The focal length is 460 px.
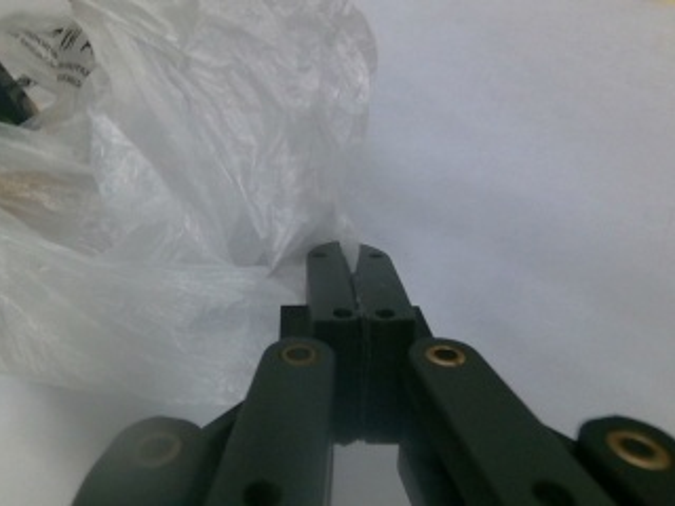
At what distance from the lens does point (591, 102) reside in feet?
0.738

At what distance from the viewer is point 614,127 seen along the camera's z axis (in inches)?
8.45

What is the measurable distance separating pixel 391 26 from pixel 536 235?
0.513 feet

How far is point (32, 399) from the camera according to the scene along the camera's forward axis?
0.131 m

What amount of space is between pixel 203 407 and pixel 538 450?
0.302ft

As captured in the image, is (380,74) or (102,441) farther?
(380,74)

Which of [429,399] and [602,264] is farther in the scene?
[602,264]

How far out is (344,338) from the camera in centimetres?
8.2

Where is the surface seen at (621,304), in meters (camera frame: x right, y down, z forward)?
(0.097, 0.018, 0.164)

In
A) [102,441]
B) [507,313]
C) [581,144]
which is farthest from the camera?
[581,144]

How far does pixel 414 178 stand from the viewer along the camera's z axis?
195 mm

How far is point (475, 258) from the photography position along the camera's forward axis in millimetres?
173

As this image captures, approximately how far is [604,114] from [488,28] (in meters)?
0.085

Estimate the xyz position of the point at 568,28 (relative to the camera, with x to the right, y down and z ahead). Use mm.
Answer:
(127, -124, 262)

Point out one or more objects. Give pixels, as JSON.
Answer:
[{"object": "bag", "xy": [119, 243]}]

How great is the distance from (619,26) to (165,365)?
0.956 ft

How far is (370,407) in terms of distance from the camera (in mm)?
81

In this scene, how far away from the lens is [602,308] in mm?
163
